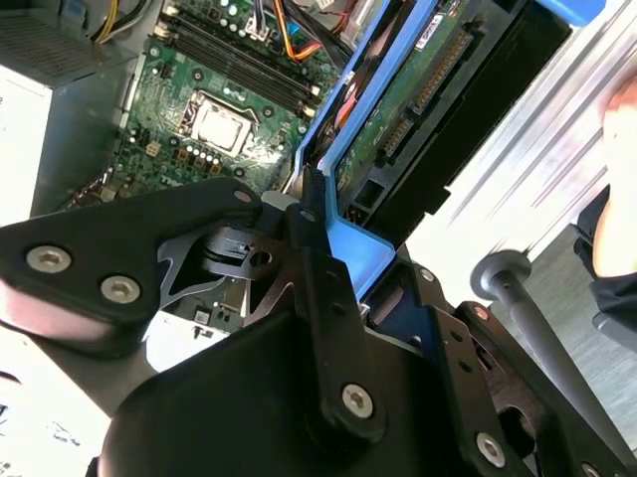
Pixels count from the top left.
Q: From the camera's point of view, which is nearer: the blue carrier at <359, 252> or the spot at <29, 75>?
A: Depth-wise, of the blue carrier at <359, 252> and the spot at <29, 75>, the nearer is the blue carrier at <359, 252>.
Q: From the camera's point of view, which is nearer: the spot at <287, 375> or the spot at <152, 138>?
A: For the spot at <287, 375> versus the spot at <152, 138>, closer to the camera is the spot at <287, 375>.
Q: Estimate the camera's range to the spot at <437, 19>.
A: The distance from the camera to the spot at <437, 19> is 117mm.
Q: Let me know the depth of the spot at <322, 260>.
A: The distance from the camera to the spot at <322, 260> comes out to 94mm.
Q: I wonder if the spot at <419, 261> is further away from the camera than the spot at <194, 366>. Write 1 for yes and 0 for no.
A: 1
